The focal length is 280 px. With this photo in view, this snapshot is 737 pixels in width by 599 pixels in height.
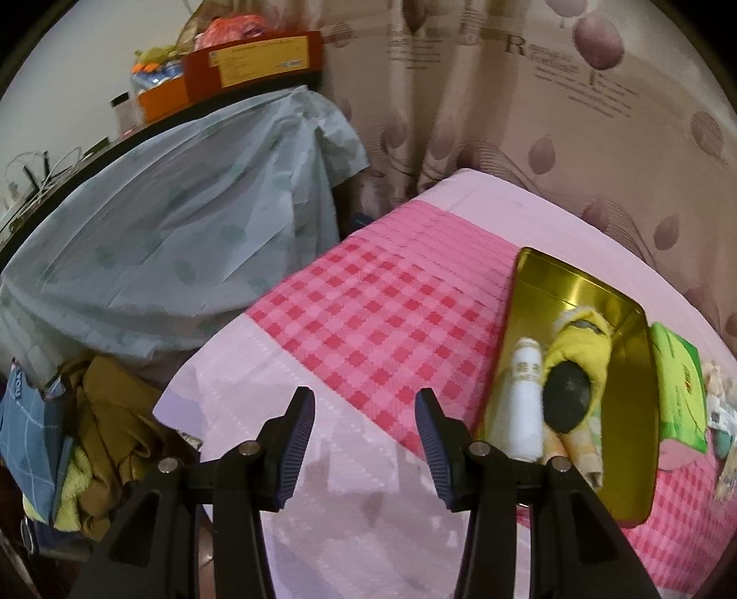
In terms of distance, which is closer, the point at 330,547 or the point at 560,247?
the point at 330,547

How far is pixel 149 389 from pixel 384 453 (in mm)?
598

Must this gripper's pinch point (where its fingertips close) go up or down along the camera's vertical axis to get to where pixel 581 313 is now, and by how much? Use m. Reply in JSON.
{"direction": "up", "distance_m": 0.038}

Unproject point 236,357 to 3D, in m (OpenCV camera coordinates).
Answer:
(-0.113, 0.035, 0.233)

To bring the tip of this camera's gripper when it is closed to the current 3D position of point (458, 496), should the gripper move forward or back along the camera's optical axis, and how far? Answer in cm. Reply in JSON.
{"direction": "back", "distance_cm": 6.8}

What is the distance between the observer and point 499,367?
0.545 ft

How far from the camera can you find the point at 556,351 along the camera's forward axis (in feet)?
0.522

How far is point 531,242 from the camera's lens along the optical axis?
33.5cm

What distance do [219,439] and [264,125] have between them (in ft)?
2.076

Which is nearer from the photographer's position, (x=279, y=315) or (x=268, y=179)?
(x=279, y=315)

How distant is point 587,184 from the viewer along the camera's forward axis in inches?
13.64

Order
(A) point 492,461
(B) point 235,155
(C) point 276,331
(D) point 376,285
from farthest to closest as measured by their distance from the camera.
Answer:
1. (B) point 235,155
2. (D) point 376,285
3. (C) point 276,331
4. (A) point 492,461

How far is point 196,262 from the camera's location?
22.13 inches

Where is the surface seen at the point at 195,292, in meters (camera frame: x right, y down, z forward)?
(-0.395, -0.058, 0.576)

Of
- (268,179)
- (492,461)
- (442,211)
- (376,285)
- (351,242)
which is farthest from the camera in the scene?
(268,179)

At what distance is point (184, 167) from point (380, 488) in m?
0.627

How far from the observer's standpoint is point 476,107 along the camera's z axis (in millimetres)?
395

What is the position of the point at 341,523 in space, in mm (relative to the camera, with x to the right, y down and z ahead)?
(-15, 136, 150)

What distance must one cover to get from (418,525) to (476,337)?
0.543ft

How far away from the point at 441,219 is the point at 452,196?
3.29 inches

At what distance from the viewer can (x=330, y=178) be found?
775 millimetres

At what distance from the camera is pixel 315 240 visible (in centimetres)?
79.1

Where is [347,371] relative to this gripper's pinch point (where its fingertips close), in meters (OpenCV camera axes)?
(-0.013, 0.008, 0.093)

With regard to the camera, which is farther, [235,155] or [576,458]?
[235,155]

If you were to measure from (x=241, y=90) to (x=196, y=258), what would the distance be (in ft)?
1.325

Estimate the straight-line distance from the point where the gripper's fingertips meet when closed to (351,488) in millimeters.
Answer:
89

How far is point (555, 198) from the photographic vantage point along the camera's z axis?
0.416 m
